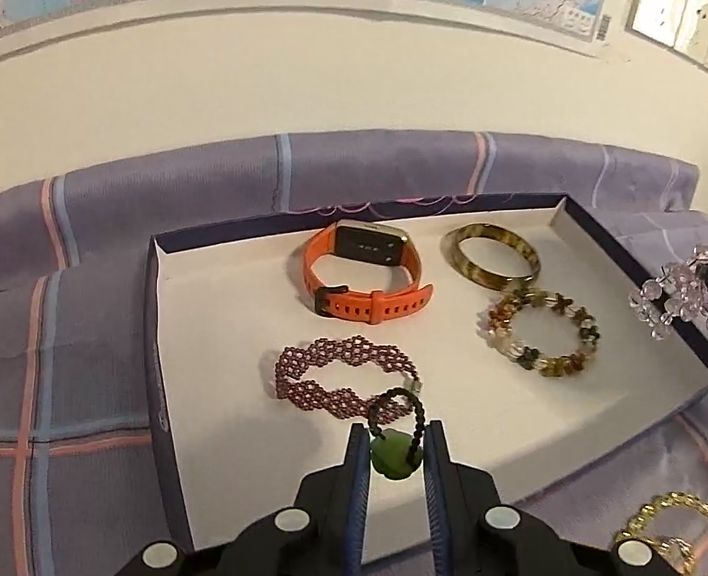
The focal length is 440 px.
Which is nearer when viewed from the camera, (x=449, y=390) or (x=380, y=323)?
(x=449, y=390)

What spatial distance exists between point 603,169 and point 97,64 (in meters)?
0.473

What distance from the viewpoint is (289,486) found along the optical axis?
0.159 meters

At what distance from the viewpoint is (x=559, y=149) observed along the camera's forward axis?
1.238ft

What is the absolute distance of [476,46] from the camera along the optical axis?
303 millimetres

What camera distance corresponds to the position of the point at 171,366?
194 mm

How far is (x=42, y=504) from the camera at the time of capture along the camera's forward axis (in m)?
0.131

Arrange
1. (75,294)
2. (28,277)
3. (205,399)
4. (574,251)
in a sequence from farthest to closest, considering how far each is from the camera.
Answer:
(574,251), (28,277), (75,294), (205,399)

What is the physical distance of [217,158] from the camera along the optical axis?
0.923 feet

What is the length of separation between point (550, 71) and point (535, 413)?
31.2cm

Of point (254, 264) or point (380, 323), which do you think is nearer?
point (380, 323)

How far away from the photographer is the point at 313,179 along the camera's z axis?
308 mm

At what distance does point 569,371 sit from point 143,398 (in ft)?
0.713

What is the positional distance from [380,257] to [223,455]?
0.474ft

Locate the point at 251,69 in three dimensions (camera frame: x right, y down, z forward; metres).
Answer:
(-0.072, -0.149, 0.265)

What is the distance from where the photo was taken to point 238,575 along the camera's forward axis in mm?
60

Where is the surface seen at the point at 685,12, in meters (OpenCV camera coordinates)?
(0.356, -0.326, 0.307)

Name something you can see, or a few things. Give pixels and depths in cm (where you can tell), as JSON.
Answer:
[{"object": "green pendant", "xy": [395, 460], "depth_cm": 11.9}, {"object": "tortoiseshell bangle", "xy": [490, 255]}, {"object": "white-lined navy tray", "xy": [603, 237], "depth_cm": 28.2}, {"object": "maroon woven bracelet", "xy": [345, 375]}, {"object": "orange watch", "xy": [366, 279]}, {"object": "brown bead bracelet", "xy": [543, 332]}]
